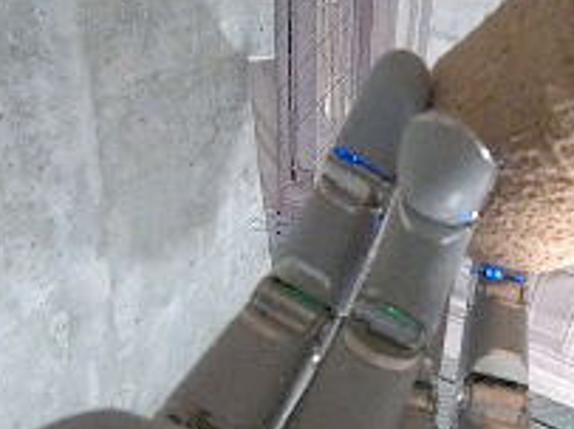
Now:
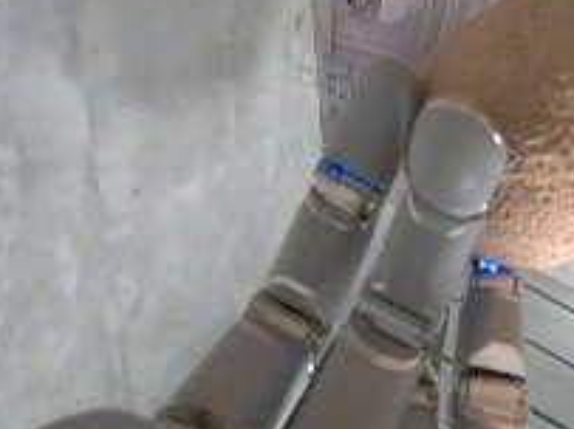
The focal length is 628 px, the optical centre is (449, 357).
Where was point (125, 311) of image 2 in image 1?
[128, 406]
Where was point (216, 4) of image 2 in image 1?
[191, 181]
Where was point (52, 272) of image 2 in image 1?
[84, 389]
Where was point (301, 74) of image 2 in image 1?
[247, 207]
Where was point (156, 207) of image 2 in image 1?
[150, 327]
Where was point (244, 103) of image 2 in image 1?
[209, 238]
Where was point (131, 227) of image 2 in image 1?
[134, 345]
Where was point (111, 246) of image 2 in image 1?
[121, 362]
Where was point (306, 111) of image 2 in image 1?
[252, 230]
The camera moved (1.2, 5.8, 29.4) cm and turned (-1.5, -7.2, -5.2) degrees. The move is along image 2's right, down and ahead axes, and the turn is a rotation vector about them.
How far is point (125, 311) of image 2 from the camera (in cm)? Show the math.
Same point in image 1: (128, 406)
Lens distortion: small
With the camera's turn undone = (128, 406) rotated by (1.5, 7.2, 5.2) degrees = (220, 363)
Shift in x = 220 - 125 = 95 px
Pixels from centre = 220 - 449 = -229 px
Depth = (focal length · move right - pixels from centre · move ahead) / shift = (628 · 1.2 - (-229) · 29.4) / 95 = (753.6 - (-6732.6)) / 95 = 7486.2 / 95 = 78.8 cm
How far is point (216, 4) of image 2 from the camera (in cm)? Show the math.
Same point in image 1: (191, 181)
Lens distortion: small, but non-square pixels can throw off triangulation
Estimated depth ≈ 69.1 cm
